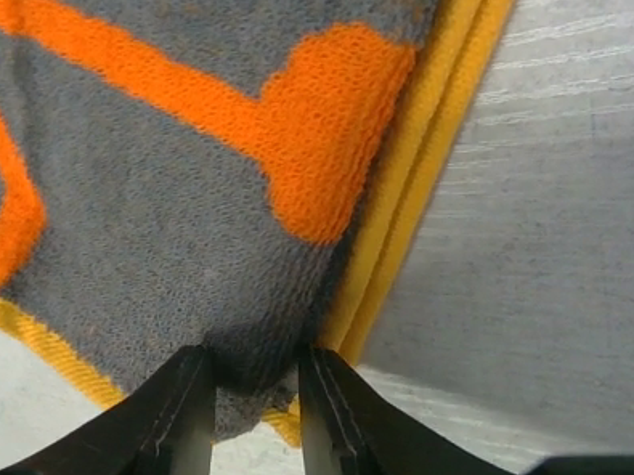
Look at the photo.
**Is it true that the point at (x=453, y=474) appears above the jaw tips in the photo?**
no

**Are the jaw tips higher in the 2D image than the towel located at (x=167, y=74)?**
no

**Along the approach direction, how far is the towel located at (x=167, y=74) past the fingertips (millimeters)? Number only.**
27

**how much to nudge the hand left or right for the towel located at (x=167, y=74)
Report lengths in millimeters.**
15 left

